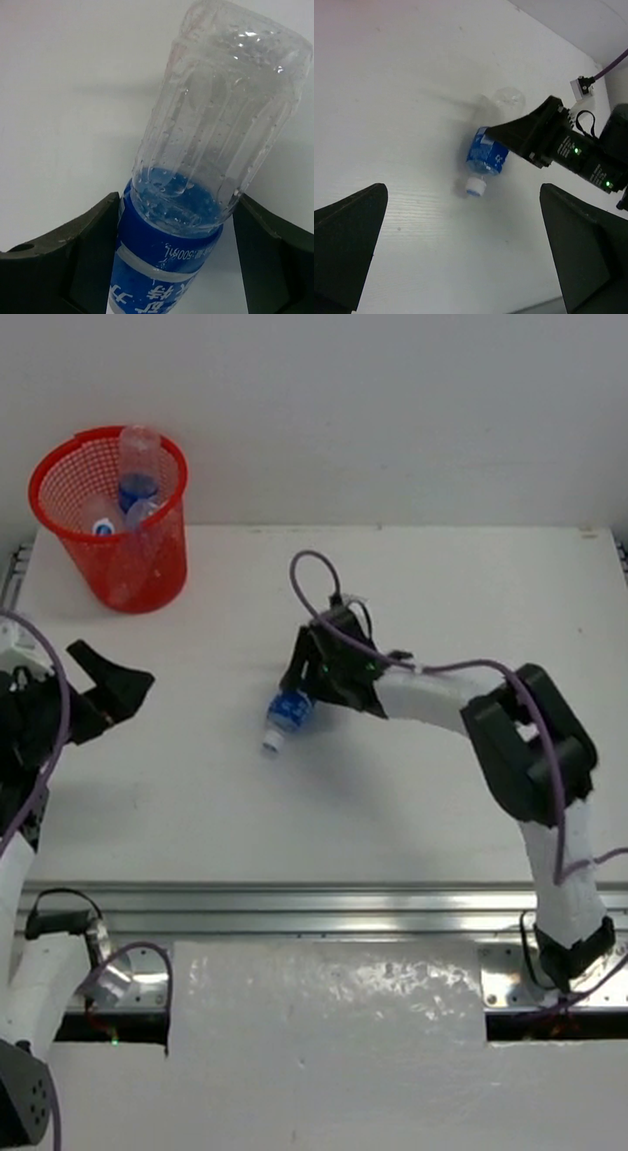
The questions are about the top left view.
The distance from the camera to pixel <136, 260> is 0.124 m.
The actual distance between pixel <90, 65> and the bottle at pixel <204, 163> is close to 0.150 m.
The bottle at pixel <204, 163> is at a depth of 0.123 m.
For pixel <259, 291> versus pixel <171, 266>, the deeper object is pixel <171, 266>.
From where the picture was taken, pixel <155, 196> is about 0.121 m away.
The vector from pixel <155, 196> to pixel <171, 266> has a length of 0.034 m.
Between pixel <127, 284> and pixel <90, 65>, the greater distance from the camera belongs to pixel <90, 65>.
From where the picture was taken, pixel <278, 57> is about 0.139 m away.
